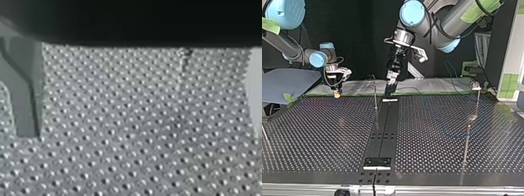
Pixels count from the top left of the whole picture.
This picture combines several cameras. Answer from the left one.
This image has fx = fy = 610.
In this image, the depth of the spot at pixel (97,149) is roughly 58.9 cm.
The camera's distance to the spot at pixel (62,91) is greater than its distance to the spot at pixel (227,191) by 13.7 cm.
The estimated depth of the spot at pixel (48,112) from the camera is 63.9 cm.
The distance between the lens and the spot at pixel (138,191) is 53.5 cm.
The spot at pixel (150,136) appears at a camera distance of 61.4 cm.
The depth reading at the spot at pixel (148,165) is 57.1 cm.
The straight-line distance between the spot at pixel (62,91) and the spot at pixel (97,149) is 11.9 cm.
